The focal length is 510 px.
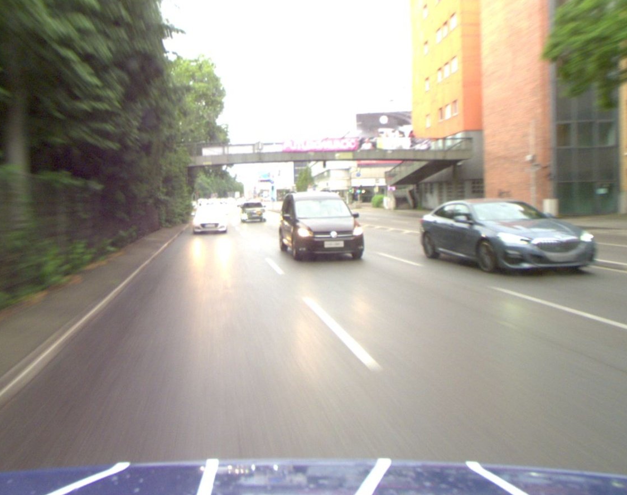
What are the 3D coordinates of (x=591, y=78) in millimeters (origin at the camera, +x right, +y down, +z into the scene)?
(10638, -6836, 22405)

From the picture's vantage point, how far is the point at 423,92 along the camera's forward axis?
5933cm

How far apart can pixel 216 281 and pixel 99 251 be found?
3585 mm

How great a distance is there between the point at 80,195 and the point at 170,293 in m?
3.28

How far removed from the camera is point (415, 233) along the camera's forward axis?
46.1 feet

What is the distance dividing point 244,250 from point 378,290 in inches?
335

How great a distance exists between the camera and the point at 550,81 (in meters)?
34.7

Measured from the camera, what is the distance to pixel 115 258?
13.2 meters

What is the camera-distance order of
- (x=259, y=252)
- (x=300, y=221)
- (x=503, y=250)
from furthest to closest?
(x=259, y=252) → (x=300, y=221) → (x=503, y=250)

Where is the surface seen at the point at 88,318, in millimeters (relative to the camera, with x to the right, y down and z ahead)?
(-3134, 991, 6635)

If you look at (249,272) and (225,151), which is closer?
(249,272)

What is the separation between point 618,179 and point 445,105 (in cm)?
1972

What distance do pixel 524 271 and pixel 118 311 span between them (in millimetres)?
8219

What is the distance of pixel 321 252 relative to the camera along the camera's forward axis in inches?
541

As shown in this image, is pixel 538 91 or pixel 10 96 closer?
pixel 10 96

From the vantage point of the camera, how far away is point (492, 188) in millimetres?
41888

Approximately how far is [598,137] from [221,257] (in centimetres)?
2945

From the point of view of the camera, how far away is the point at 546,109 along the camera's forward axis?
114ft

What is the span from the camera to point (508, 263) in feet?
37.0

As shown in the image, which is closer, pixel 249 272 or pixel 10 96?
pixel 10 96

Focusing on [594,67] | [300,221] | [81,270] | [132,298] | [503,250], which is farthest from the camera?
[594,67]

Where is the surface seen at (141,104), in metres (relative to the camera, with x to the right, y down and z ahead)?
(-4.11, -3.36, 11.23)

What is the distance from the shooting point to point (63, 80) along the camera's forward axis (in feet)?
22.2
